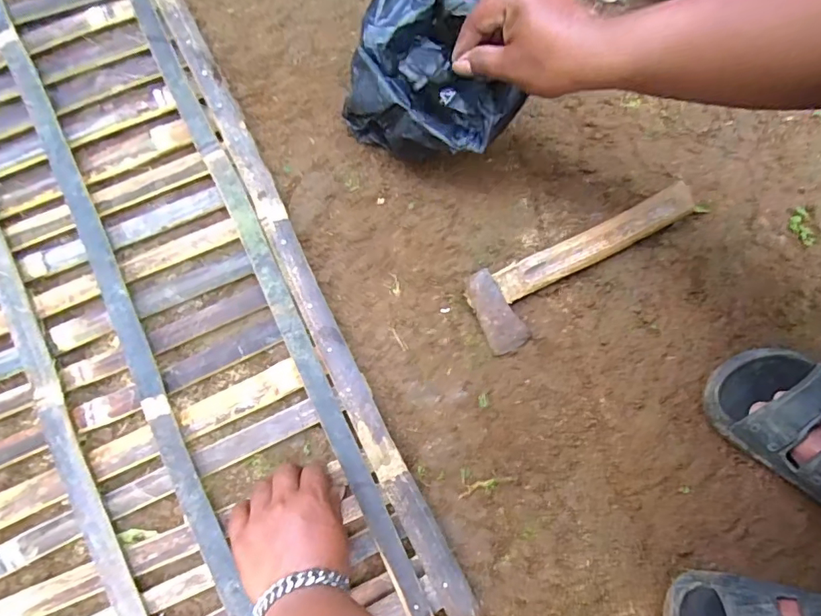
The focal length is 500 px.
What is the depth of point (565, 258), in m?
0.525
